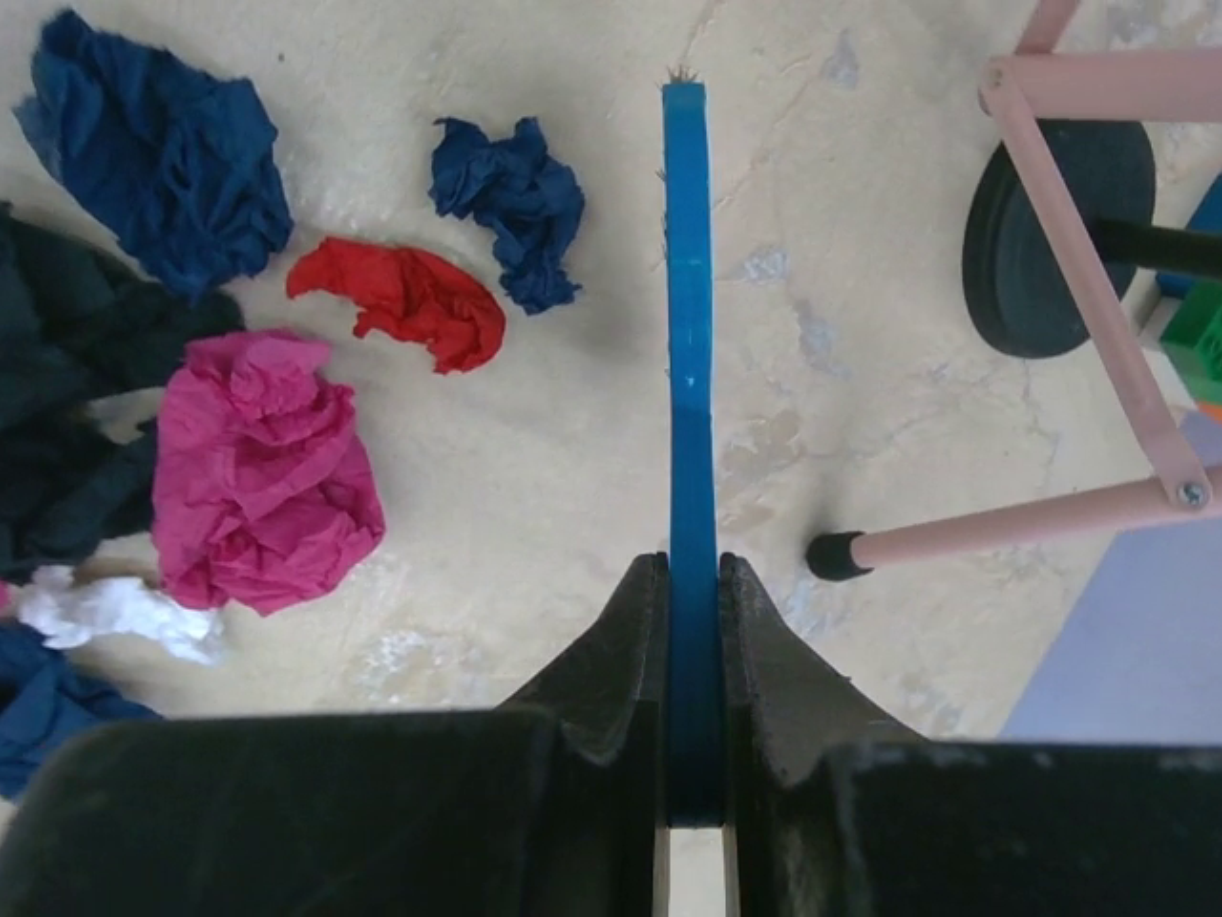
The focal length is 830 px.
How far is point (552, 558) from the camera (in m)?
0.28
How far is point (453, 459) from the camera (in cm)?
24.8
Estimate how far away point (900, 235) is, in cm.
31.4
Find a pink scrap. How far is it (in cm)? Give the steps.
Position in the image: (268, 514)
Opposite edges: (222, 336), (286, 604)
Size in the image = sqrt((286 - 222)^2 + (604 - 336)^2) = 276 px
True size: about 6.7 cm
Distance = focal length * true size / size in the image = 830 * 6.7 / 276 = 20.1 cm
